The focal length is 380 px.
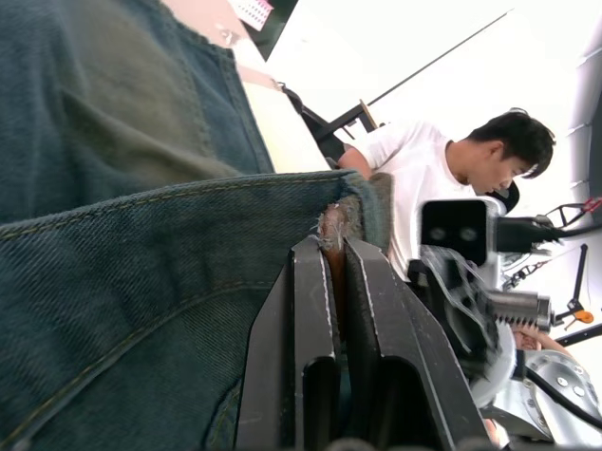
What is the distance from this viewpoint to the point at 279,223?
13.3 centimetres

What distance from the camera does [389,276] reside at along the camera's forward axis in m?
0.075

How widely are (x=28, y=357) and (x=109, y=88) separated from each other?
0.503 ft

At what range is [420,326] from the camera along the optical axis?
6.6 cm

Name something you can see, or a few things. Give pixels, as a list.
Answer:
- person [426,178]

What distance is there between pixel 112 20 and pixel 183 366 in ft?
0.764

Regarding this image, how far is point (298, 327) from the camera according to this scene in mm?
63

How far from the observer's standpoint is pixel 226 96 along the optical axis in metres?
0.354

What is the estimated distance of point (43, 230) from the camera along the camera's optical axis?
10.2 centimetres

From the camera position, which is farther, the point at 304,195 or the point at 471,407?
the point at 304,195

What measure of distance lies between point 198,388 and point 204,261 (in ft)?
0.141

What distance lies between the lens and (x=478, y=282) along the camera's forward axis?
0.600ft

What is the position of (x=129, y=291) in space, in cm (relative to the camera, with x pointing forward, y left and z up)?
(11.7, 5.3, -2.1)

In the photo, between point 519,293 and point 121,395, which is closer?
point 121,395

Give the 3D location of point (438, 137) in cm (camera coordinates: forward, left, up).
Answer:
(98.1, -36.0, 23.1)

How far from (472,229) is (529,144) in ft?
2.968

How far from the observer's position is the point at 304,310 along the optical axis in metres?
0.066

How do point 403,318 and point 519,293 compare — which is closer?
point 403,318
